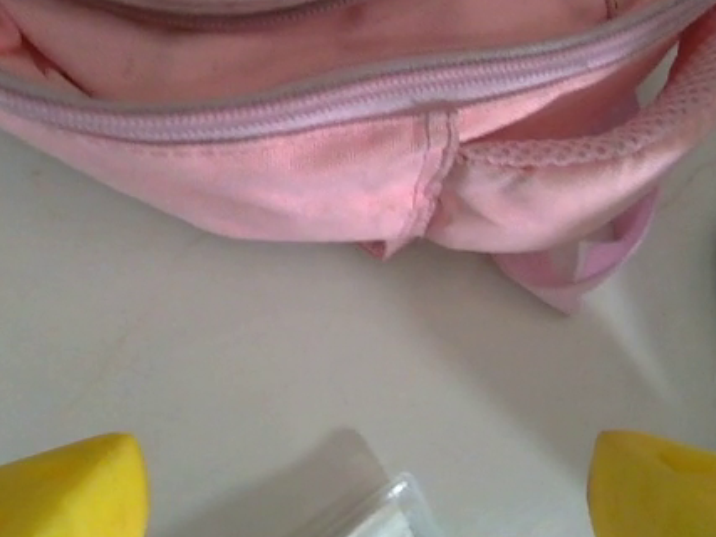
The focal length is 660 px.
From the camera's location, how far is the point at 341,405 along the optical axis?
0.193 metres

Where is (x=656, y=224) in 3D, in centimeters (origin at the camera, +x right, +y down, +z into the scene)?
(11.1, -1.7, 24.3)

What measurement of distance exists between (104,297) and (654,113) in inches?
5.91

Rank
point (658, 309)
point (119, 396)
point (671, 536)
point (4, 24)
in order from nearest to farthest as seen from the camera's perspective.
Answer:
point (671, 536), point (4, 24), point (119, 396), point (658, 309)

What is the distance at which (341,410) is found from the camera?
0.193 m

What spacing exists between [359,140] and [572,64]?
0.165 ft

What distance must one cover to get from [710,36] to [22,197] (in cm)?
19.0

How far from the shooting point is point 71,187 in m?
0.178

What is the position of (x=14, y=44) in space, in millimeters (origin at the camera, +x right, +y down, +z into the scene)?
(-73, -48, 136)

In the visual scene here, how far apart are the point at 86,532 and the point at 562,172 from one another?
12.2 cm

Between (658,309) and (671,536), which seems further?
(658,309)

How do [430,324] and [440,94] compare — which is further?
[430,324]

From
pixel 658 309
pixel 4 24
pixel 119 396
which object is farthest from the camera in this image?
pixel 658 309

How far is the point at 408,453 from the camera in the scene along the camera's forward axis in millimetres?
198

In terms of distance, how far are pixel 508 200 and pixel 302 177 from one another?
0.049 meters

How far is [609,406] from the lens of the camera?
224 mm

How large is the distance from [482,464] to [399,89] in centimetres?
12.2

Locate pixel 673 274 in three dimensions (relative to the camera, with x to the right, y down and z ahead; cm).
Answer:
(11.6, 0.2, 24.1)

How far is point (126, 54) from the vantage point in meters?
0.140

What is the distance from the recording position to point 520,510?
0.679ft

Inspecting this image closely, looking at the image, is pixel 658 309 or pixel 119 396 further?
pixel 658 309

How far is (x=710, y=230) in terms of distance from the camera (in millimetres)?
251

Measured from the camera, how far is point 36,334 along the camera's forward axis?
0.557 ft
